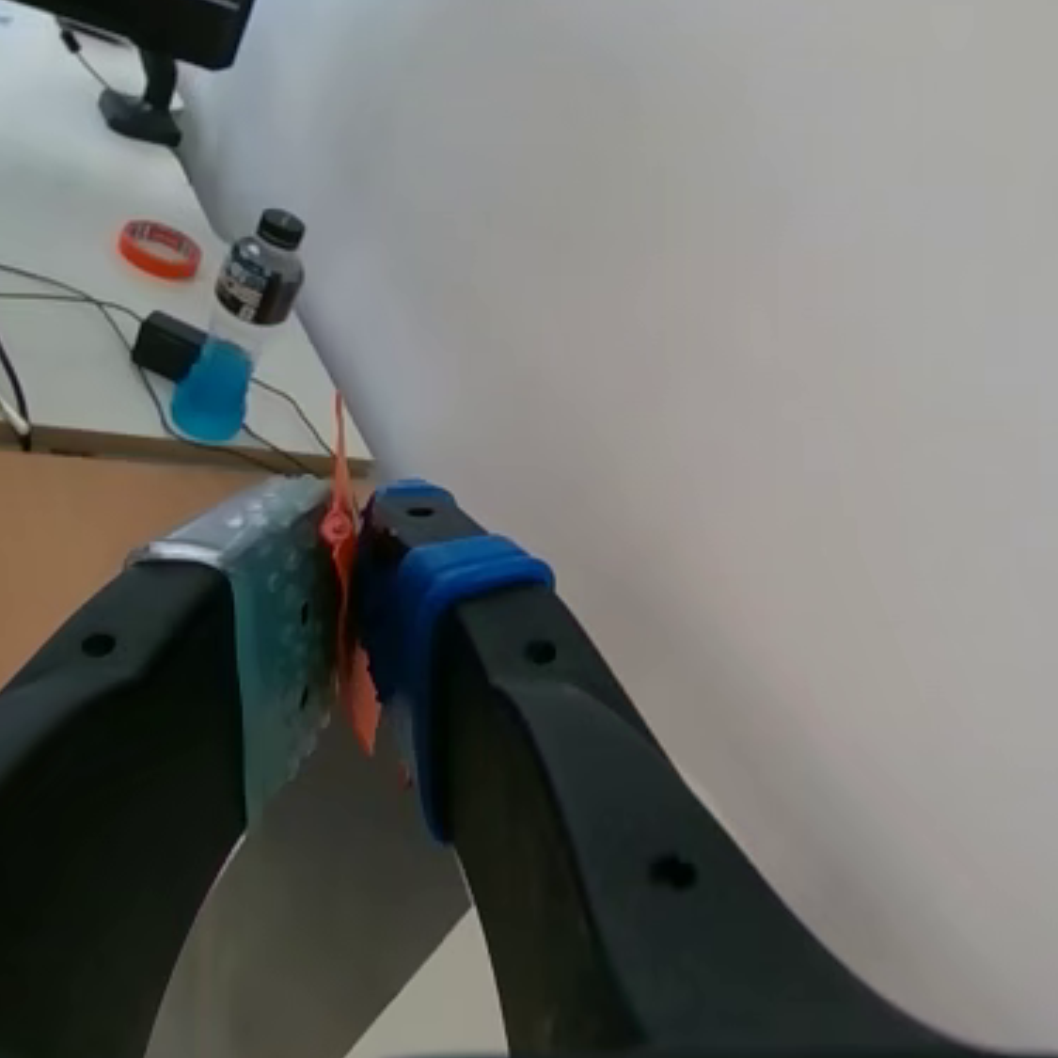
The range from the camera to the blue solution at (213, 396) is 39.5 in.
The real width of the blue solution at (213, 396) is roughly 2.5 in.
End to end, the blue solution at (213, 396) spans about 3.8 in.
